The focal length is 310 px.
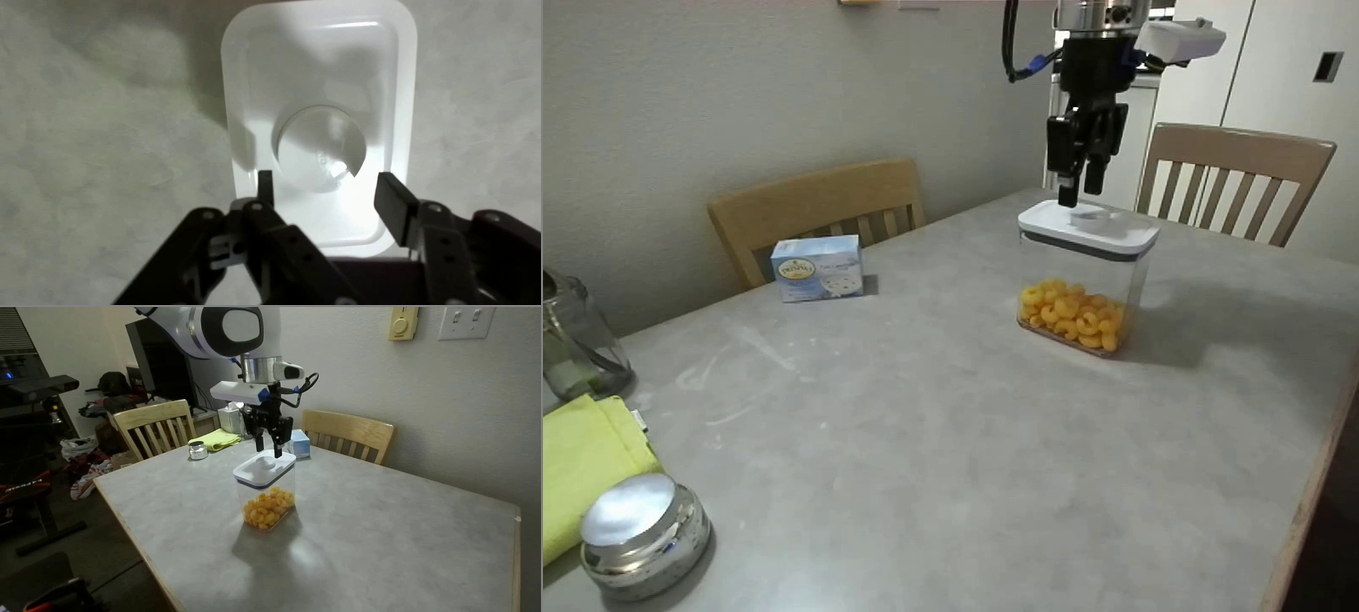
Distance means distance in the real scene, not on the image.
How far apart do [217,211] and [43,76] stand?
312 millimetres

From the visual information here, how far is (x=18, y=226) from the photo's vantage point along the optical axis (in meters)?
0.38

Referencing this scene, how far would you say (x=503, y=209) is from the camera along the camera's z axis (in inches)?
14.91

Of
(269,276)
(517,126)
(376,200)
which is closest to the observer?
(269,276)

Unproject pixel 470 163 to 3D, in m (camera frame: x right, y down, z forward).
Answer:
(0.229, 0.011, 0.357)

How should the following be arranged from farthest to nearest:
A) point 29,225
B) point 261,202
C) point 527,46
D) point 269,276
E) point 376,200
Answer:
point 29,225 → point 527,46 → point 376,200 → point 261,202 → point 269,276

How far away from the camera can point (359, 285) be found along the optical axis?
8.6cm

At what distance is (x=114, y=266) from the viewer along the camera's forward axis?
1.306ft

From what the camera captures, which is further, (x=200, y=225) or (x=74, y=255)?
(x=74, y=255)

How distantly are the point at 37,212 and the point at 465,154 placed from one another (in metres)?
0.51

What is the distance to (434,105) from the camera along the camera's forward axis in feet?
1.10

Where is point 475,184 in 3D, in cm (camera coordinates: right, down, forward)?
(24.0, 3.6, 36.6)

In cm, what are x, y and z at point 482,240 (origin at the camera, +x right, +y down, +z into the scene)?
(7.7, 3.2, 11.4)

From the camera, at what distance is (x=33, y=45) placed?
310 millimetres

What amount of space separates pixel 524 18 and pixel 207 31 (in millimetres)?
315

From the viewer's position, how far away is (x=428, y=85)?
0.33 metres

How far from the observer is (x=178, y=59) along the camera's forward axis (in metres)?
0.32

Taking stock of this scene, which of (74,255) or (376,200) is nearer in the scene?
(376,200)

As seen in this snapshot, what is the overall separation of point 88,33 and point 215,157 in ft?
0.58

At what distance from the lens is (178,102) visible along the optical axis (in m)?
0.33

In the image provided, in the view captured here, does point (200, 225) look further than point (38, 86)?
No

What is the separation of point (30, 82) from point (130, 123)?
106 millimetres

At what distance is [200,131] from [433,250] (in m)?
0.28
